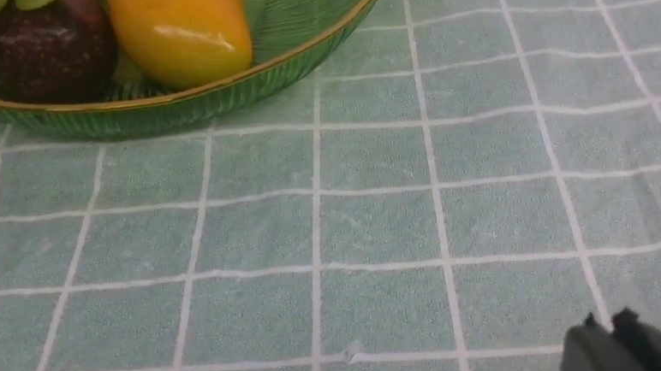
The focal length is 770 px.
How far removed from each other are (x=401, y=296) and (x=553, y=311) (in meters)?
0.051

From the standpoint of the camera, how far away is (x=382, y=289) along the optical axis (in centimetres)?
27.6

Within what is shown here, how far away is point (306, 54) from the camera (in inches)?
12.96

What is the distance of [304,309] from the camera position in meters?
0.273

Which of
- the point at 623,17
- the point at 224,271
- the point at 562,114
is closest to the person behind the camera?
the point at 224,271

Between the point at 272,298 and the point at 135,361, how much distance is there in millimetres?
52

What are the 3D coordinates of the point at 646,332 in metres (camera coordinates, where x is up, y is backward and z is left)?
(-0.020, -0.106, -0.042)

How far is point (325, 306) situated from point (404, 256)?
0.119 feet

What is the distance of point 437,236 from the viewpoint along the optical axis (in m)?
0.291

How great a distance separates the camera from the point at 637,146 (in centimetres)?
31.7

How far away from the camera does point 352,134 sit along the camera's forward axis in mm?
338

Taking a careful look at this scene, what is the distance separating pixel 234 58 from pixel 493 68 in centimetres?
12.0

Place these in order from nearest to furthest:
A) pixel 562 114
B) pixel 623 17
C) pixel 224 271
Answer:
pixel 224 271, pixel 562 114, pixel 623 17

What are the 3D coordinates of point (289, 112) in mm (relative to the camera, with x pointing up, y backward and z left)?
(33, -353, 19)

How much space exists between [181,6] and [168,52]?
21 mm

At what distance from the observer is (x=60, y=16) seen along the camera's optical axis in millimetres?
335

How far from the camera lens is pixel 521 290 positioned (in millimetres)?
271

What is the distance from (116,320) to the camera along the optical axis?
0.278 metres

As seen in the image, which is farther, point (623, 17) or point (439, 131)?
point (623, 17)

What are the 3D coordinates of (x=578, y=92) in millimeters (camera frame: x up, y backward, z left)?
(41, -345, -108)

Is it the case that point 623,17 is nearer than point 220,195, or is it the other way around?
point 220,195

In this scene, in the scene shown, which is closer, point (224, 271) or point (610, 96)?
point (224, 271)

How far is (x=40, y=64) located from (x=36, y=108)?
37mm
